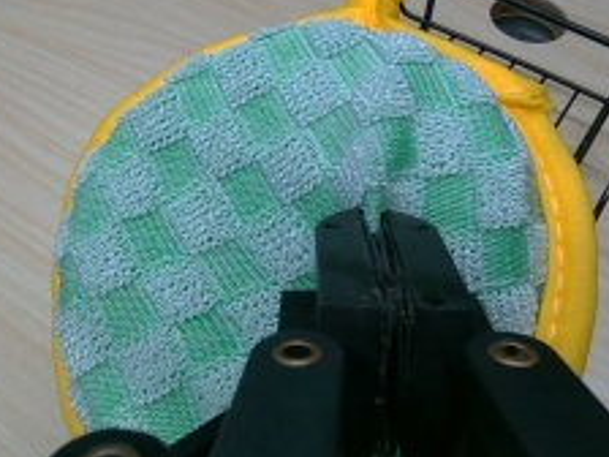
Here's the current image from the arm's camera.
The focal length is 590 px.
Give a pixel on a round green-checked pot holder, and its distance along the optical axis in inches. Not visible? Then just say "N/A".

(289, 210), 4.6 inches

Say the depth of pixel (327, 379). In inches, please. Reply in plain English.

In this image, the depth of pixel (327, 379) is roughly 2.6 inches.

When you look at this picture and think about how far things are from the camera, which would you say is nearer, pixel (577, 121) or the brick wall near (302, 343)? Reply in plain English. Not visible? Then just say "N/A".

N/A

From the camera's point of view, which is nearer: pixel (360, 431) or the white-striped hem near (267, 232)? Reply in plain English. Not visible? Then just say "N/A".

N/A

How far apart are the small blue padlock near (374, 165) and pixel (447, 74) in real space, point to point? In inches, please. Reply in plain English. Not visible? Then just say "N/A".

N/A

